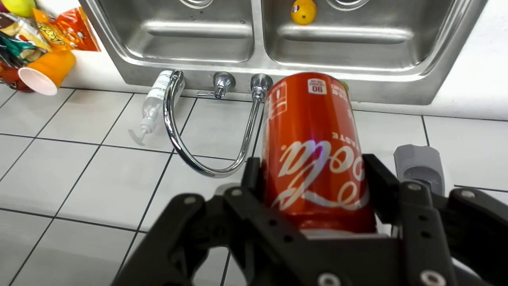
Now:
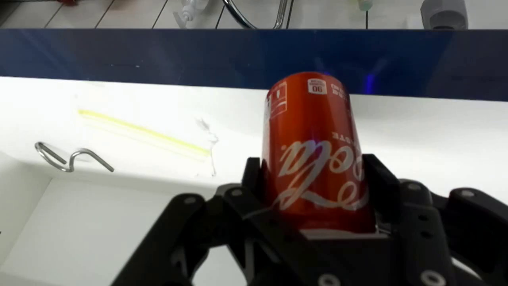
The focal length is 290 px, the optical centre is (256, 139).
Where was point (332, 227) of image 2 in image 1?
on the gripper
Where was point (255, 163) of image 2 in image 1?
on the gripper
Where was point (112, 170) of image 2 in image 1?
out of view
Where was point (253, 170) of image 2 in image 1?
on the gripper
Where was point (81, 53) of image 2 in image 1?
out of view
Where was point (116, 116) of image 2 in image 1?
out of view
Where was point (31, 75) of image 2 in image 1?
out of view
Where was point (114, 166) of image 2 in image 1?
out of view
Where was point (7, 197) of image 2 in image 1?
out of view
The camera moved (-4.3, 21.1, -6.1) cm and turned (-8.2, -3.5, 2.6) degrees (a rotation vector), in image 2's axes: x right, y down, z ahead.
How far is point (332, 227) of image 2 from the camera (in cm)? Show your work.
Same point in image 1: it moves with the camera, so can't triangulate
Depth by eye: about 11.9 cm
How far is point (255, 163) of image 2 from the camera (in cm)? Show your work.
Same point in image 1: it moves with the camera, so can't triangulate
Depth by eye: about 15.6 cm
